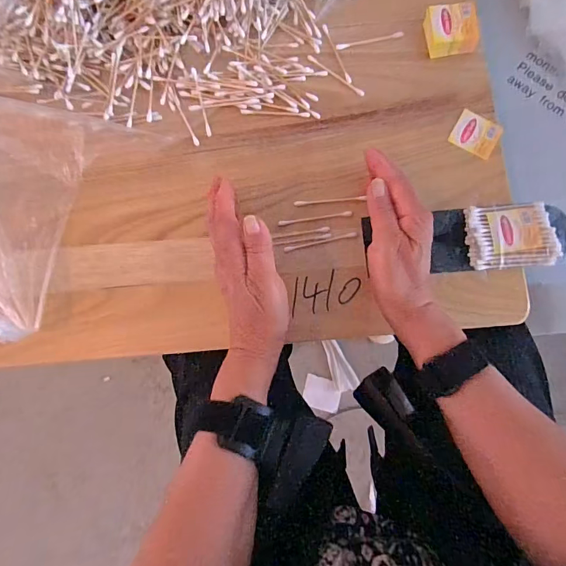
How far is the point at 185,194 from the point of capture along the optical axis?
16.09 inches

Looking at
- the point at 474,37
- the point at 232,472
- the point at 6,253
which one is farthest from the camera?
the point at 6,253

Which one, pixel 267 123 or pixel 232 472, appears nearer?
pixel 232 472

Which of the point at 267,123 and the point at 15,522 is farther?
the point at 15,522

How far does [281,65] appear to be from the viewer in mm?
398

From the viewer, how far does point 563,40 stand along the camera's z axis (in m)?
0.412

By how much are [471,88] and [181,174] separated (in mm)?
306

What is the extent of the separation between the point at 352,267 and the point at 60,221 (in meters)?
0.294

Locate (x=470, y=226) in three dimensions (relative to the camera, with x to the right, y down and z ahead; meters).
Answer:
(0.175, -0.053, 0.362)

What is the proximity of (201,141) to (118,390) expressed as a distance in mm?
707

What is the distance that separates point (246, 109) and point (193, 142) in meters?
0.064

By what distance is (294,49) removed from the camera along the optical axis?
0.401 meters

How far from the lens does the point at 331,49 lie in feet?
1.304

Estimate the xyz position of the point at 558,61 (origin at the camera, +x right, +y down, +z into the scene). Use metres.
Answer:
(0.315, -0.254, 0.420)

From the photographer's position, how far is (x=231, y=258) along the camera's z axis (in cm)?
31.8

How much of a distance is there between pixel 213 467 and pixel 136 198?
263 millimetres

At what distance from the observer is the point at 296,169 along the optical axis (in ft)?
1.306

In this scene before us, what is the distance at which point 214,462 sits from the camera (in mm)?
291

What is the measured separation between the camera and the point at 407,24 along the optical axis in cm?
39.5

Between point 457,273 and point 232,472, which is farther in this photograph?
point 457,273

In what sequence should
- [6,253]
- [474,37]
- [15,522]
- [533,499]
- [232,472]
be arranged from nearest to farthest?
[533,499] → [232,472] → [474,37] → [6,253] → [15,522]

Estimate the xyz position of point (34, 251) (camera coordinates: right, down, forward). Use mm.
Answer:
(-241, -33, 413)

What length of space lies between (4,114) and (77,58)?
9.1 centimetres
